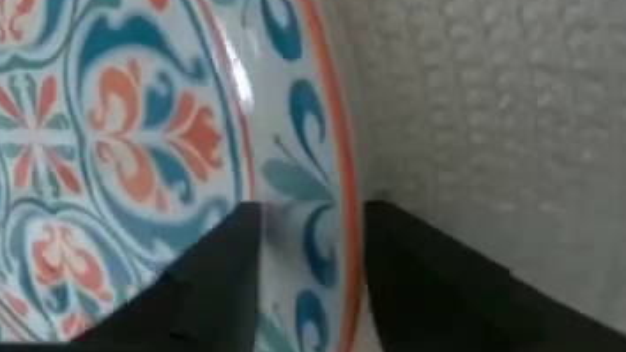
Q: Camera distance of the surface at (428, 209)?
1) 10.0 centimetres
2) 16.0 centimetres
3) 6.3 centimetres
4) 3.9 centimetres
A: 1
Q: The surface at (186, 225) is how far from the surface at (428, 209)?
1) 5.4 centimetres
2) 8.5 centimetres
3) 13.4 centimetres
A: 1
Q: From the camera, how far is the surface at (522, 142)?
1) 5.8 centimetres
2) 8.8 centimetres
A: 2
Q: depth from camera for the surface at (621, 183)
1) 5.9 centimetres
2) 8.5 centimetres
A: 2
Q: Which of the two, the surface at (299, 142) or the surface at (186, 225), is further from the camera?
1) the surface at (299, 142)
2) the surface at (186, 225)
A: 2
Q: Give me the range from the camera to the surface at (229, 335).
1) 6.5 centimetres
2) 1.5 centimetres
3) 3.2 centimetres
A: 1
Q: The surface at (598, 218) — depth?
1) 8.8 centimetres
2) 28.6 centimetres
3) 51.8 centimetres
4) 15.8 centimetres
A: 1
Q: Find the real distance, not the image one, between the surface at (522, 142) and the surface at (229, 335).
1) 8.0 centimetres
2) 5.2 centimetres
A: 2
